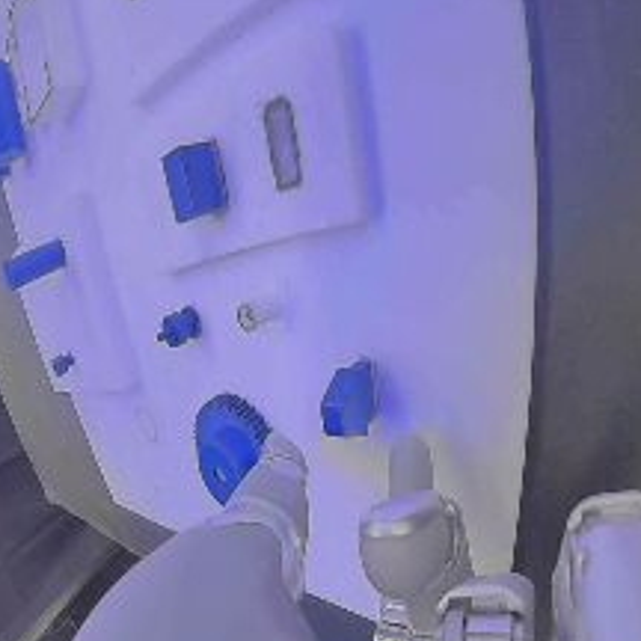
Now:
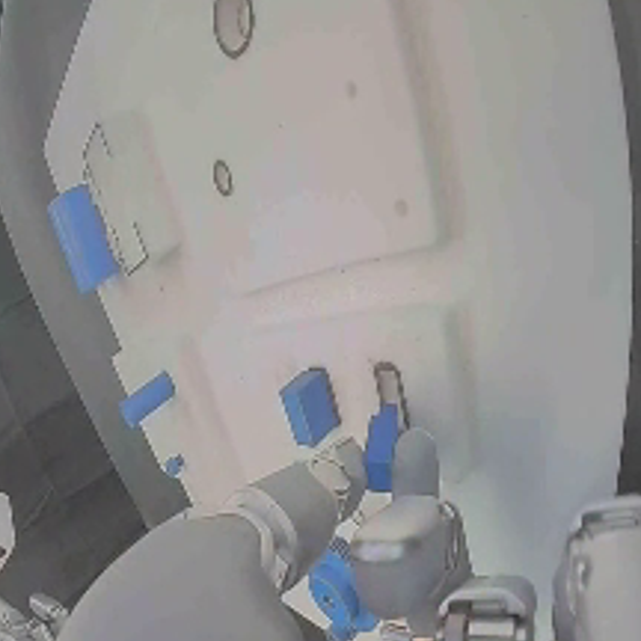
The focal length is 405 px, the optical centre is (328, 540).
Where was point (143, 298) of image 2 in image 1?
[46, 169]
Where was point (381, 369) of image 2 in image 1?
[269, 112]
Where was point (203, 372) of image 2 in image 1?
[96, 230]
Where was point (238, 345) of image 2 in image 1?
[132, 176]
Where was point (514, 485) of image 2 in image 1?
[417, 215]
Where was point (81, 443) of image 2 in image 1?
out of view
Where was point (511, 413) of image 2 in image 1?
[407, 124]
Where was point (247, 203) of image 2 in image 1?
out of view
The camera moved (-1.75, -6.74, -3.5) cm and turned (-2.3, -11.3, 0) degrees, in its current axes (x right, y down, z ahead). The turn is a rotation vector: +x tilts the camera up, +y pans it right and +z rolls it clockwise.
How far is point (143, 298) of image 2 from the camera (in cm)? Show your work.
Match in image 1: (46, 169)
Lens distortion: too large to triangulate
Depth by eye ≈ 24.5 cm
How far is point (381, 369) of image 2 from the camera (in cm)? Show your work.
Match in image 1: (269, 112)
Lens distortion: too large to triangulate
Depth by eye ≈ 13.5 cm
